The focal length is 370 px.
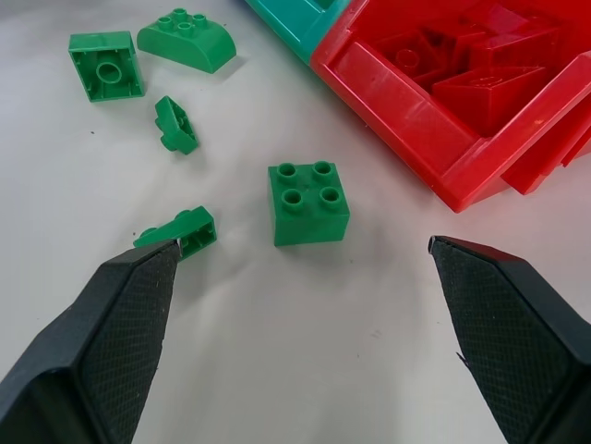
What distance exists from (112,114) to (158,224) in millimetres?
86

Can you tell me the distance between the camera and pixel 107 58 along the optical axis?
0.192 m

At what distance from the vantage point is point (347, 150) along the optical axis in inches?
7.87

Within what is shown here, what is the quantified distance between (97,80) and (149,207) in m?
0.087

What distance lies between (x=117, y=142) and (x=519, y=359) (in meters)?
0.200

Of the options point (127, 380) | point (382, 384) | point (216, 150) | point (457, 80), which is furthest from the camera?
point (216, 150)

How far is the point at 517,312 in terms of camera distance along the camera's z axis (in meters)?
0.067

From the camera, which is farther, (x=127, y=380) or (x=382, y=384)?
(x=382, y=384)

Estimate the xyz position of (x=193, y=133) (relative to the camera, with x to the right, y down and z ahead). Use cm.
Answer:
(-5.4, -4.9, 20.3)

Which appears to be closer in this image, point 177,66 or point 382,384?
point 382,384

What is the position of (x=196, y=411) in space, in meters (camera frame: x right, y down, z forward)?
(-0.032, 0.063, 0.120)

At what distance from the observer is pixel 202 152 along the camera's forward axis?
0.196 meters

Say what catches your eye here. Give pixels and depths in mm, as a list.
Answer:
- square block (309, 201): 153 mm

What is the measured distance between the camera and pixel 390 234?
0.546ft

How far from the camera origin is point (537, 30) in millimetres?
195

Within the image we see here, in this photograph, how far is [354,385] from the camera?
0.423 ft

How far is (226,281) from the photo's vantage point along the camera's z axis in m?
0.152

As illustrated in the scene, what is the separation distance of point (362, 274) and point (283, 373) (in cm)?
5.2
